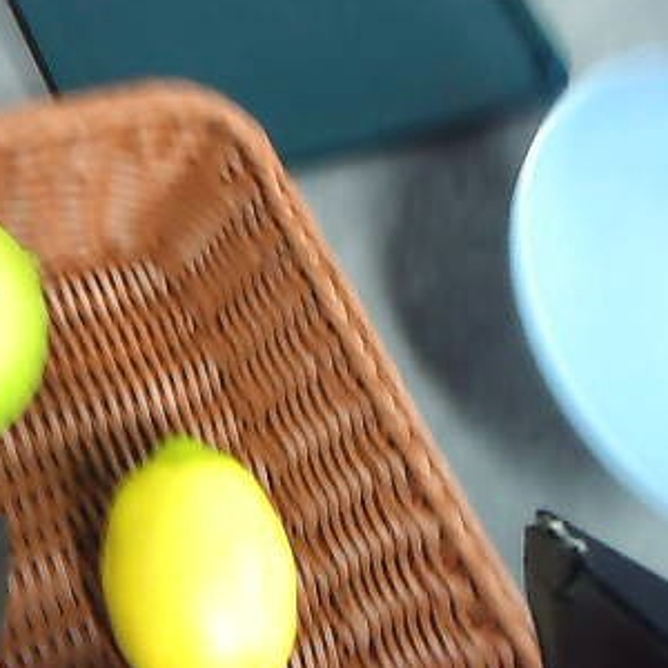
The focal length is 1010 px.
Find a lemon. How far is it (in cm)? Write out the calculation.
Pixel: (197, 555)
Opposite edges: (105, 598), (291, 552)
Apparent span = √((291 − 105)² + (598 − 552)²) = 192 px
Actual span ≈ 5.5 cm
Distance = focal length × actual span / apparent span = 1010 × 5.5 / 192 = 28.9 cm
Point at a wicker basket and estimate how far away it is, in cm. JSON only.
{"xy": [205, 319], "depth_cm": 37.5}
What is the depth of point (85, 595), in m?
0.325
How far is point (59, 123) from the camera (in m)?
0.330
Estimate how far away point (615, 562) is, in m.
0.115
